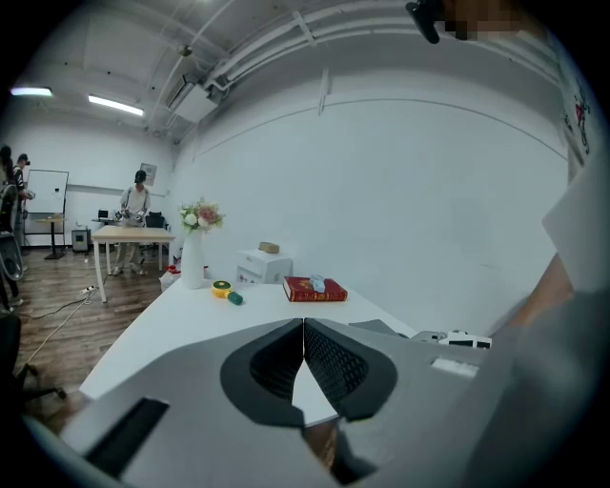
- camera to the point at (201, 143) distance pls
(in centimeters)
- approximately 219.3 cm
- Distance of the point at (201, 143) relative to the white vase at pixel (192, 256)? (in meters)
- approximately 3.185 m
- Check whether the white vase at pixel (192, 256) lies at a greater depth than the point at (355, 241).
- no
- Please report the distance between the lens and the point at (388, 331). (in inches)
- approximately 16.4 in
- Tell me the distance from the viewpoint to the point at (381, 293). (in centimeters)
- approximately 80.8 cm
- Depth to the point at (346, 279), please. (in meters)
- approximately 0.920 m
